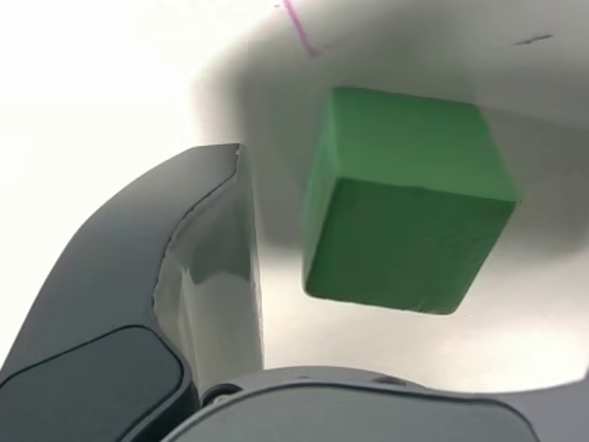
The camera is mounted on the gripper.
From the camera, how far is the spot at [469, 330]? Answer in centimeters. Roughly 21.6 cm from the viewpoint.
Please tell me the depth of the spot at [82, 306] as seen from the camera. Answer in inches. Approximately 3.0 in.
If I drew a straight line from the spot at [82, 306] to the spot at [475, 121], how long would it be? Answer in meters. Close to 0.106 m.
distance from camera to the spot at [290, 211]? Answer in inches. It's 7.0 in away.
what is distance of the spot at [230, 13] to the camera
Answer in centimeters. Depth: 13.2 cm.
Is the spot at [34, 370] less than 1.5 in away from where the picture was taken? no
